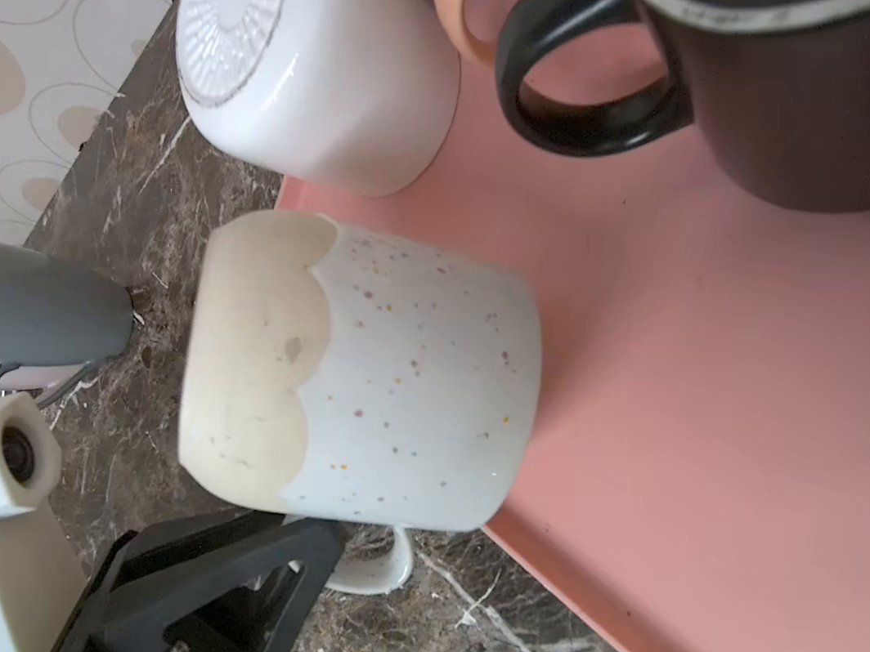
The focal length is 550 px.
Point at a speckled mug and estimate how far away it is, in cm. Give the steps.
Position in the image: (365, 347)
Endpoints: (189, 347), (535, 401)
Apparent size = √((535 − 189)² + (401 − 347)²) = 350 px
Physical size ≈ 9.4 cm
Depth = focal length × physical size ÷ apparent size = 550 × 9.4 ÷ 350 = 14.8 cm
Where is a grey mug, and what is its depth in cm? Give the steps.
Position in the image: (33, 310)
Endpoints: (27, 364), (50, 257)
Apparent size = √((50 − 27)² + (364 − 257)²) = 109 px
Physical size ≈ 7.3 cm
Depth = focal length × physical size ÷ apparent size = 550 × 7.3 ÷ 109 = 36.8 cm
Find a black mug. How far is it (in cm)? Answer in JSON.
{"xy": [813, 24], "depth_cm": 8.2}
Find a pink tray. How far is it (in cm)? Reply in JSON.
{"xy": [856, 494], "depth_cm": 15.1}
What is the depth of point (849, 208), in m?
0.150
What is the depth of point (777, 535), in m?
0.163
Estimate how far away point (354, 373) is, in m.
0.141
